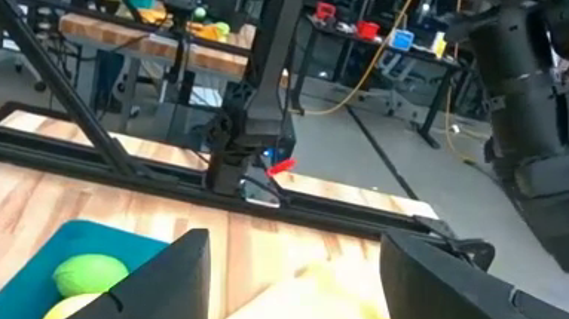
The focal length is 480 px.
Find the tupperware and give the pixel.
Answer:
[12, 301]

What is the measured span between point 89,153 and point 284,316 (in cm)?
38.2

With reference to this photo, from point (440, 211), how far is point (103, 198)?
9.325 ft

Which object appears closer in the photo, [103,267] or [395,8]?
[103,267]

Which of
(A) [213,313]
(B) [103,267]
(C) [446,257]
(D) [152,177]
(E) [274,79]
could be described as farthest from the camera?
(D) [152,177]

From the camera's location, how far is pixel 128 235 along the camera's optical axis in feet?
1.511

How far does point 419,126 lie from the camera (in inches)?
194.04

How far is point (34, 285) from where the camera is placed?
388 millimetres

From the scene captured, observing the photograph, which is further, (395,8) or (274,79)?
(395,8)

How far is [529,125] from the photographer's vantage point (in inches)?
14.95

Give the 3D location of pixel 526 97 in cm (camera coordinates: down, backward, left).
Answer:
(-4.8, -37.9, -18.5)

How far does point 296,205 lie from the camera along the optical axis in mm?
734

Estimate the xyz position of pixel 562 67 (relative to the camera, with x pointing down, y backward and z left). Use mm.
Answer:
(-72, -386, -216)

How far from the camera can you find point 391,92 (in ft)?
16.024

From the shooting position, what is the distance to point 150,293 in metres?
0.072

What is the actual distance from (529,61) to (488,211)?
10.853 ft

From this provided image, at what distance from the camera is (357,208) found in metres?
0.783

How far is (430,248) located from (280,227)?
604mm
